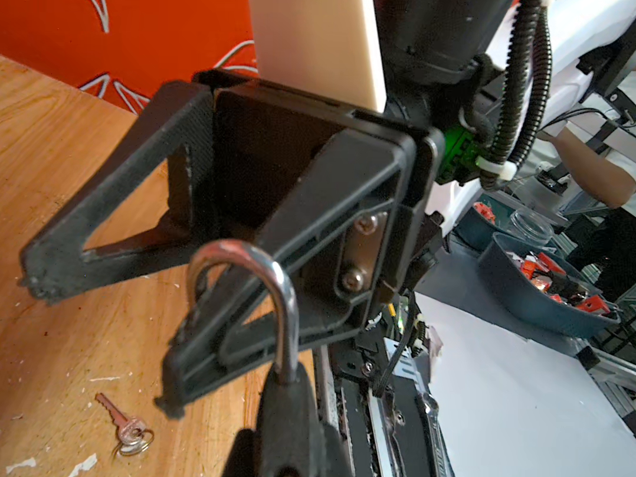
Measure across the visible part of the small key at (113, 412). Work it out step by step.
Actual size ≈ 4.6 cm
Endpoints: (96, 394), (142, 443)
Size in pixels = √((142 - 96)² + (443 - 394)²) = 67 px
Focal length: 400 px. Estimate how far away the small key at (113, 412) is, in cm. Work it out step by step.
Distance = focal length × actual size / size in pixels = 400 × 4.6 / 67 = 27.5 cm
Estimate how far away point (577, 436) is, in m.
0.500
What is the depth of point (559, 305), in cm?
62.7
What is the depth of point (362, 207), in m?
0.109
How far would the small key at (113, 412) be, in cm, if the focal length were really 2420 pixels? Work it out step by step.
Distance = focal length × actual size / size in pixels = 2420 × 4.6 / 67 = 166.1 cm
